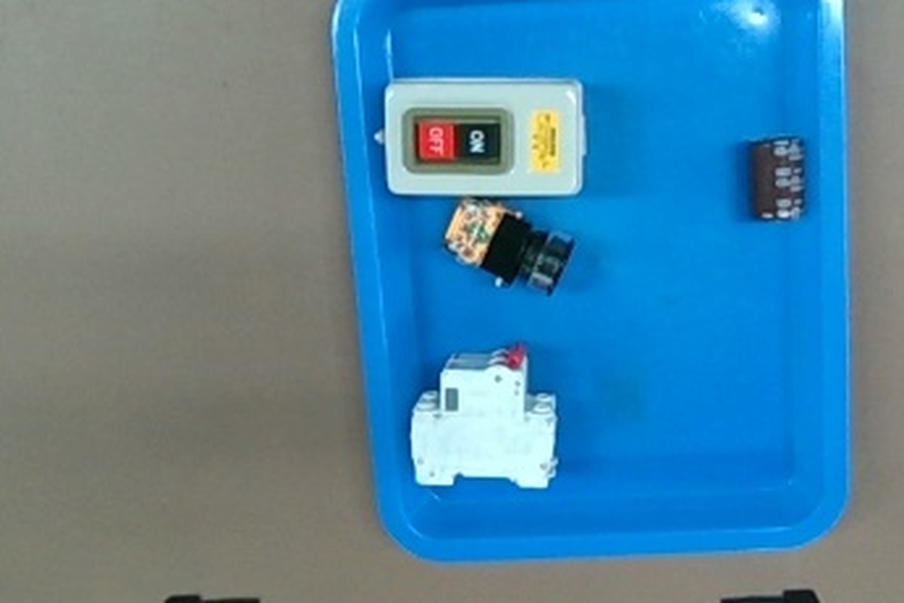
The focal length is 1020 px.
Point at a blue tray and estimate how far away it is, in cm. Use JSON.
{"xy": [690, 344], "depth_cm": 58.2}
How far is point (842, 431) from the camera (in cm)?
56.3
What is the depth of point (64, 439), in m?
0.606
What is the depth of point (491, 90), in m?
0.509
